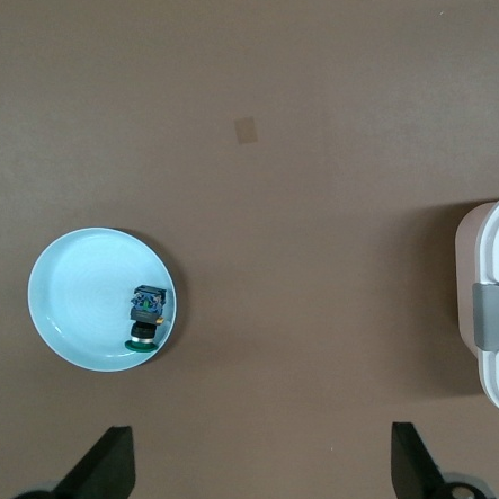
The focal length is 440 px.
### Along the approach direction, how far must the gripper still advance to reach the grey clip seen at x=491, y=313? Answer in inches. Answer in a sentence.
The forward offset of the grey clip seen at x=491, y=313 from the gripper's fingertips along the gripper's axis is 9.5 in.

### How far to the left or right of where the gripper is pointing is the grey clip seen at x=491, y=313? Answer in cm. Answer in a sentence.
The arm's lateral step to align the jaws with the grey clip seen at x=491, y=313 is 19.5 cm right.

